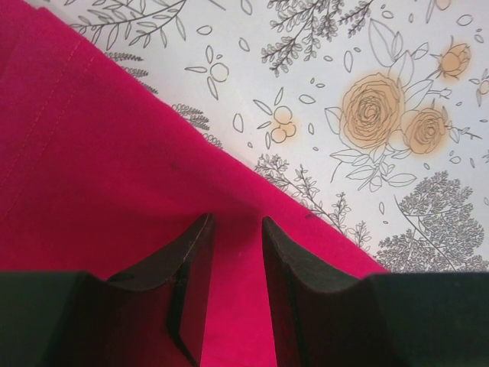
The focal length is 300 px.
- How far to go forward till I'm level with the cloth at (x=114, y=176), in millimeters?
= 8
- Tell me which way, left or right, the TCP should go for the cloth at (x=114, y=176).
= left
